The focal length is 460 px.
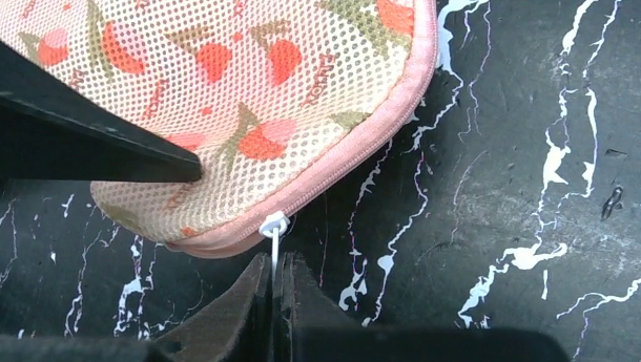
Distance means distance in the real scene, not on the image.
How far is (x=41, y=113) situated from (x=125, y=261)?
0.547ft

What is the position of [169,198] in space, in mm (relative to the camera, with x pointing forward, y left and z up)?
(163, 55, -7)

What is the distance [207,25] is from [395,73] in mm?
87

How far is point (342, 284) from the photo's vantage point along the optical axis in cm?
20.8

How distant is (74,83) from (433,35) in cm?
15.2

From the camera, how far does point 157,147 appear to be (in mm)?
141

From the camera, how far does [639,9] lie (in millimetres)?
187

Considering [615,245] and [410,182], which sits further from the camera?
[410,182]

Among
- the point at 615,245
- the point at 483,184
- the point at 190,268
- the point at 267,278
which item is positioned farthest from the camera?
the point at 190,268

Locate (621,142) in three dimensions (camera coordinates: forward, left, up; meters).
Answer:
(0.179, -0.115, 0.015)

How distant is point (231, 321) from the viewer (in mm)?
84

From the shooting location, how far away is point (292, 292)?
101 millimetres

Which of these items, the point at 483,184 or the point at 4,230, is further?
the point at 4,230

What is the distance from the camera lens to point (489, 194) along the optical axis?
0.631 feet

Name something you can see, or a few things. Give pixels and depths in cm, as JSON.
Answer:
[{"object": "laundry bag", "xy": [244, 68], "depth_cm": 18.9}]

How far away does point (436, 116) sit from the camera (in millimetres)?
208

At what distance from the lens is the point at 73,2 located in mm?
205

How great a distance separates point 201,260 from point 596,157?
0.188m
